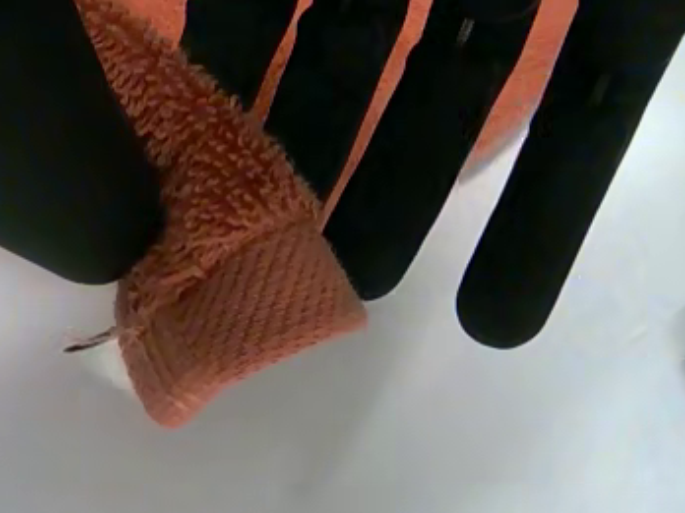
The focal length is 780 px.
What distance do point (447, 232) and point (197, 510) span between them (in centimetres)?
12.3

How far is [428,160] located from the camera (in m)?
0.13

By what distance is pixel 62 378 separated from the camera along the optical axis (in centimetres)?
19.0

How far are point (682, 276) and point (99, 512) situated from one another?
0.23m

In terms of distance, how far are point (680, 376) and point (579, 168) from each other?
19.3 centimetres

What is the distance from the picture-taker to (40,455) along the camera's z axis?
0.18 meters

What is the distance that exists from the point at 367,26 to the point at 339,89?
0.01 meters

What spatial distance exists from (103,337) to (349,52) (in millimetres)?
101

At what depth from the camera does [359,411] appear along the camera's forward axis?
0.22 metres

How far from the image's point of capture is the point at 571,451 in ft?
0.83

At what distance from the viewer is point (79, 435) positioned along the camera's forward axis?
0.620 ft

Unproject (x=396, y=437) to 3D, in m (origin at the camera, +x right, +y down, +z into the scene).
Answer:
(0.016, 0.053, 0.227)

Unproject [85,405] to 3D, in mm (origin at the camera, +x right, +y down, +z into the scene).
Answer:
(-66, 38, 192)

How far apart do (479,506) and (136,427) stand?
0.10 m

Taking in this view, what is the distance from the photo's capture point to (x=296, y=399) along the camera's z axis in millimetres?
218

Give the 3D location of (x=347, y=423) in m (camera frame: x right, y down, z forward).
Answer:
(0.001, 0.048, 0.221)

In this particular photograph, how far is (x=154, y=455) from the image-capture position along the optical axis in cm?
19.4

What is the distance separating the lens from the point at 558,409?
257mm
